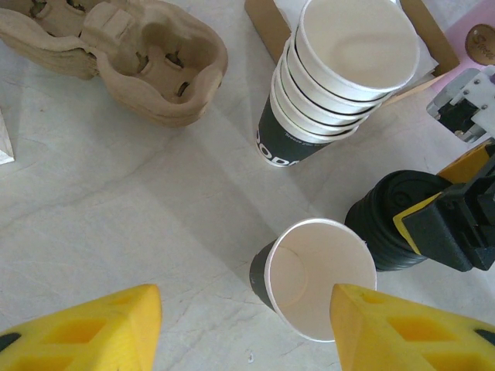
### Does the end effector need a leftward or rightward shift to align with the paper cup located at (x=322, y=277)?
right

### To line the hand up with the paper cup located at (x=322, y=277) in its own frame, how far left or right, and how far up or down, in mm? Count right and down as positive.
77, 138

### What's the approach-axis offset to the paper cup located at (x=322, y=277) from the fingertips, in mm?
159

